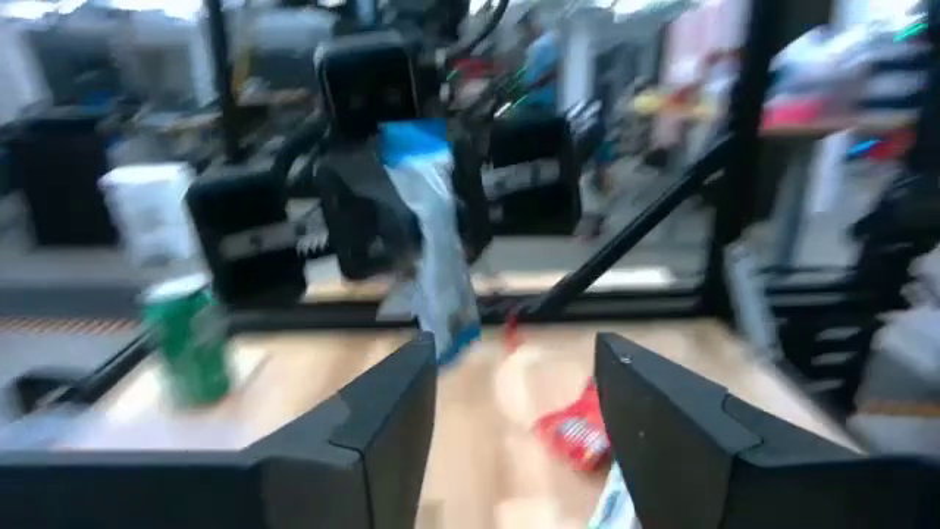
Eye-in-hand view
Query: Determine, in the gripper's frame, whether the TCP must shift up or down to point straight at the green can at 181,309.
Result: down
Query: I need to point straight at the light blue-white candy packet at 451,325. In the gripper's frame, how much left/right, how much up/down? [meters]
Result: 0.019 m to the left and 0.025 m down
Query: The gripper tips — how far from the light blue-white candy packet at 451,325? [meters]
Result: 0.070 m
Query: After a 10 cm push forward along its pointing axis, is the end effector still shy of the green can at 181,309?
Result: yes
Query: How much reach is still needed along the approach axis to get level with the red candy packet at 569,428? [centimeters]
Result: 26.8 cm
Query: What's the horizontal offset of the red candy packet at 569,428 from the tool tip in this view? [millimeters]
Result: 77 mm to the right
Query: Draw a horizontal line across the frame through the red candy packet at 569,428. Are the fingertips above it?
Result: yes
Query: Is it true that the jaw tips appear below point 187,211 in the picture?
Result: yes
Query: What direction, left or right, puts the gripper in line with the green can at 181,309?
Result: left
